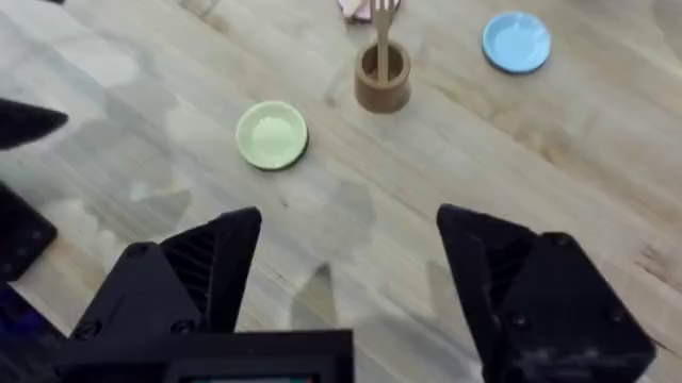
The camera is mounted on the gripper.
Distance of the brown cup located at <383, 97> from the lens?
Answer: 16.4 inches
Distance of the wooden fork located at <383, 25> from the lens?
Answer: 14.6 inches
Distance of the spot at pixel <345, 100> from the lens?
Answer: 17.9 inches
